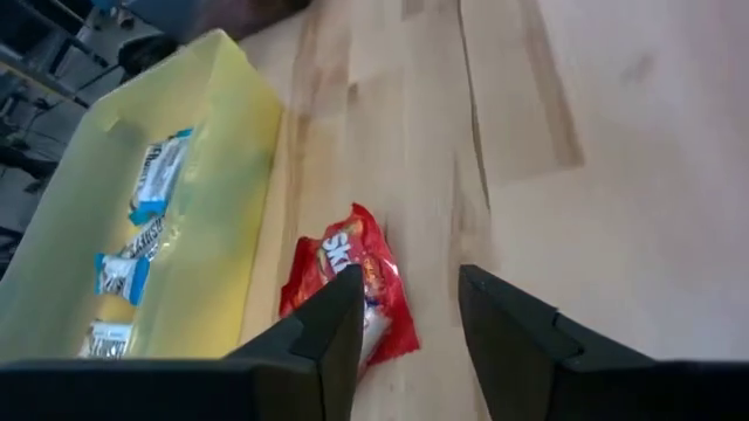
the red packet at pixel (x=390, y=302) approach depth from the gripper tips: 6 centimetres.
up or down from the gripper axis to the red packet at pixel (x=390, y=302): Down.
